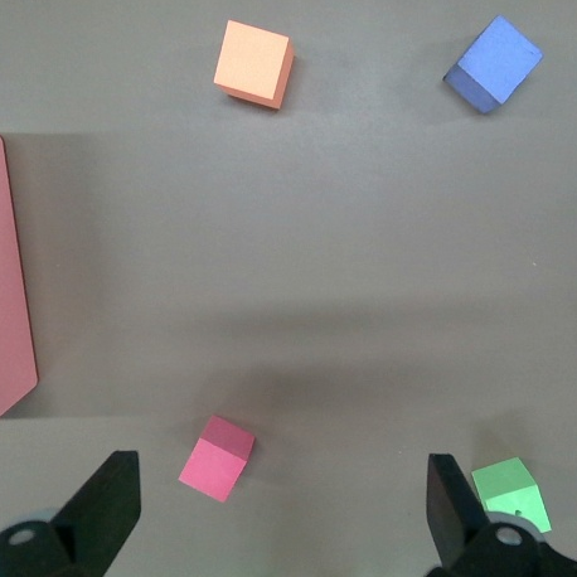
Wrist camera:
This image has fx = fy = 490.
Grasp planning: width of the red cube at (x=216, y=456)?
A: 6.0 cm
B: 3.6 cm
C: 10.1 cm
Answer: A: 6.0 cm
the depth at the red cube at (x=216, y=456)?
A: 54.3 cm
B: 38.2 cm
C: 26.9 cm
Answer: A: 54.3 cm
